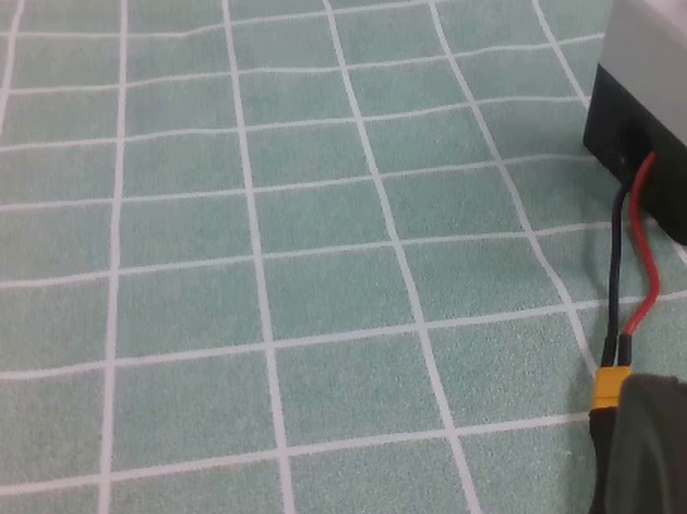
The camera depth at point (320,161) is 35.1 cm.
From where the picture was taken, point (50,288) is about 30.2 cm away.
In this image, the depth of point (567,89) is roughly 38.5 cm.
distance from point (50,288) to point (567,89) is roughly 22.4 cm
Seen from the camera, point (317,369) lies at a depth of 27.6 cm.
